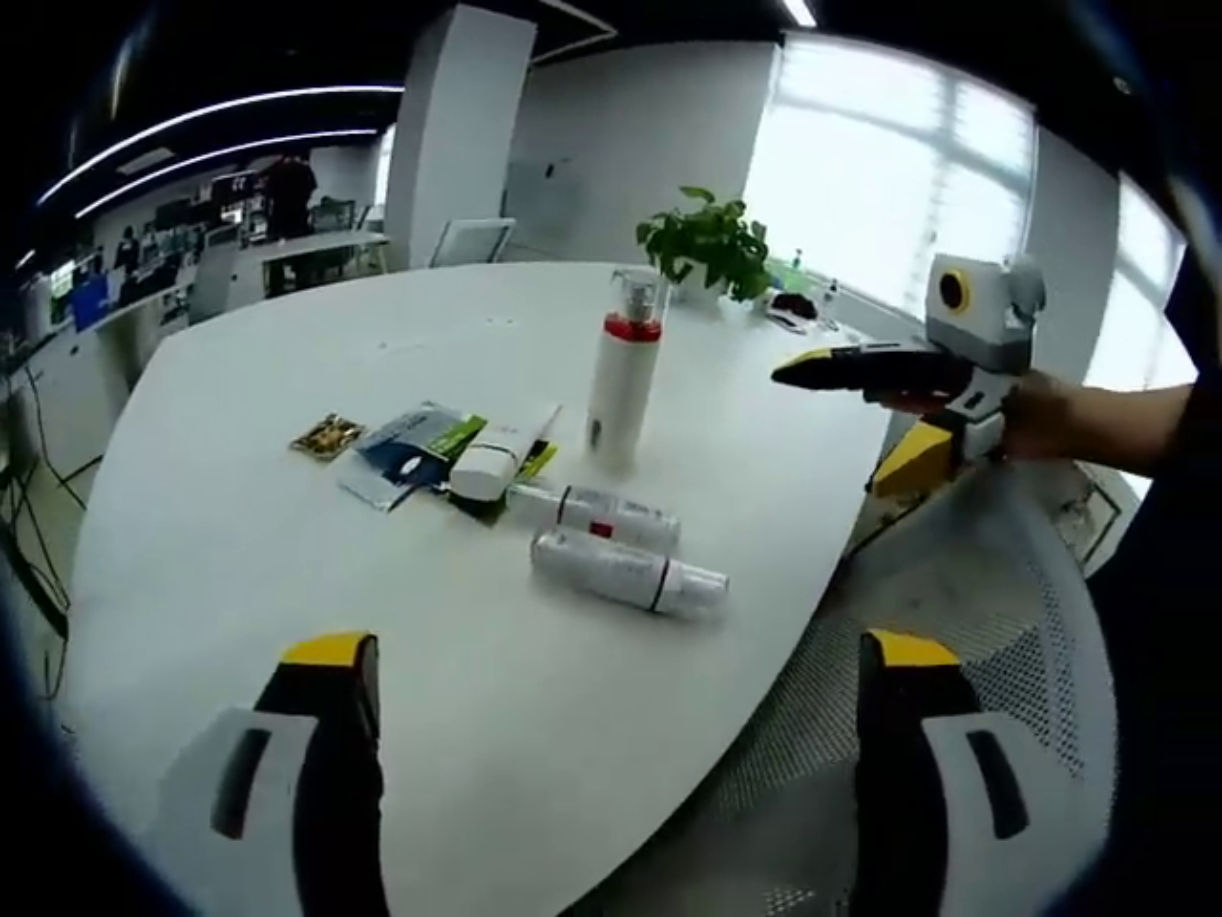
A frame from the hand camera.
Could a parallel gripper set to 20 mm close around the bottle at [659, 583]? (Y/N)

N

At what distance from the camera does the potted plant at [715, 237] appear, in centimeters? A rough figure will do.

90 cm

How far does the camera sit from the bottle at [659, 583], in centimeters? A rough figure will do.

23 cm

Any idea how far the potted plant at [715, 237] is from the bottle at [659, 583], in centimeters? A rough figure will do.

94 cm

